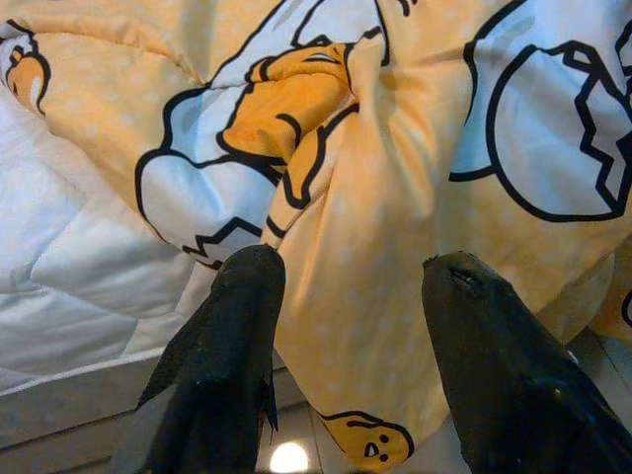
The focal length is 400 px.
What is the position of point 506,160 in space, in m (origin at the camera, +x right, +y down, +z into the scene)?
(0.125, -0.053, 0.269)

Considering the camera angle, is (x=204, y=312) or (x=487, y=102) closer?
(x=204, y=312)

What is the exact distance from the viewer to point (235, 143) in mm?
274

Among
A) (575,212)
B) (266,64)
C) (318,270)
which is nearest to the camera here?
(318,270)

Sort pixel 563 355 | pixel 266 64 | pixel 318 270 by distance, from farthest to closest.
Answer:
1. pixel 266 64
2. pixel 318 270
3. pixel 563 355

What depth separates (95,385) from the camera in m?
0.44

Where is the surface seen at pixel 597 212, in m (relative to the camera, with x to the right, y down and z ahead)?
(0.191, -0.018, 0.276)

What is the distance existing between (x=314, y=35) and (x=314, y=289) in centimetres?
20.6

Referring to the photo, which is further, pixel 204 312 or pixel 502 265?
pixel 502 265

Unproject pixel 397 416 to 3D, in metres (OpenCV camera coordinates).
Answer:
(0.065, 0.149, 0.339)

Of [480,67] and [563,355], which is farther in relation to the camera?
[480,67]

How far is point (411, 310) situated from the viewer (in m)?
0.29

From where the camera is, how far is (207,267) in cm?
29.3

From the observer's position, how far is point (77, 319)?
344mm

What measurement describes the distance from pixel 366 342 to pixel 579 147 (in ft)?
0.62

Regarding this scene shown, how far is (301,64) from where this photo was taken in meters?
0.29

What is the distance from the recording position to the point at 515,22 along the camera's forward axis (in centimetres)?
26.1

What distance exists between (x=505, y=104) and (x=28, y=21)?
0.40 metres

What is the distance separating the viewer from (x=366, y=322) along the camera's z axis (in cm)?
27.2

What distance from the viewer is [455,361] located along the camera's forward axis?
0.268ft

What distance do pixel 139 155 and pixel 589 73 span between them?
0.29 metres

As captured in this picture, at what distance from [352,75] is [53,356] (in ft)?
1.17

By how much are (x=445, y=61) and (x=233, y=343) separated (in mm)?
248
